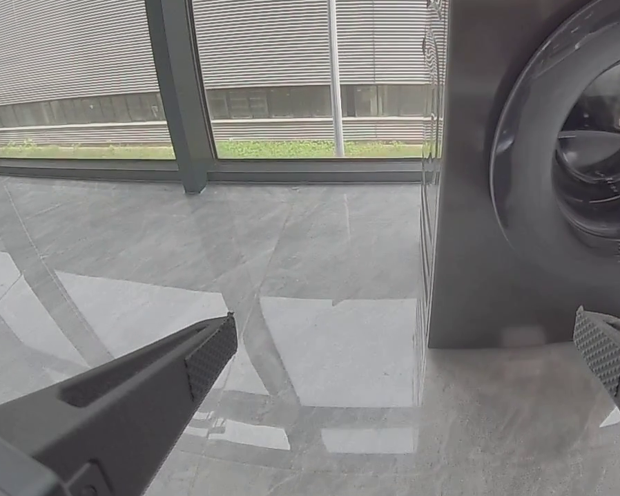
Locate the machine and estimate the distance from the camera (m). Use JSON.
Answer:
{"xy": [590, 94], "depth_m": 0.348}

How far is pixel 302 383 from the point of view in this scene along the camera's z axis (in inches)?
28.53

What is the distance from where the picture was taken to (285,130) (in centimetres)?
129.4

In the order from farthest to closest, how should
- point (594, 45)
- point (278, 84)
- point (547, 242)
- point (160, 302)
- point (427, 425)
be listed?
point (278, 84) → point (160, 302) → point (427, 425) → point (547, 242) → point (594, 45)

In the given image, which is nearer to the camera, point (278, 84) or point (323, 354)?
point (323, 354)

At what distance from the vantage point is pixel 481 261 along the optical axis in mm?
532

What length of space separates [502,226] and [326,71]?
87.9 centimetres

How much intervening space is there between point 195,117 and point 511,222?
1.12m

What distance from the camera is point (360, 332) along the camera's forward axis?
796 mm

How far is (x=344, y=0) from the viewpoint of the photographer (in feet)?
3.07

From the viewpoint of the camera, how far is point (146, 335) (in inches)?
33.77

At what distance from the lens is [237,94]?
123.3 cm

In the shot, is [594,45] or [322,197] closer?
[594,45]

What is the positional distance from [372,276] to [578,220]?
20.87 inches

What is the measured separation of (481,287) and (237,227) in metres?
0.78

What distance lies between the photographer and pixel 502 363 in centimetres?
66.4

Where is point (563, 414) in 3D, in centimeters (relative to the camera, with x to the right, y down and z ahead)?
(42.9, 33.8, 55.1)

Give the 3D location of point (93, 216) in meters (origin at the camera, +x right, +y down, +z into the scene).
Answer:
(-0.804, -0.075, 1.289)
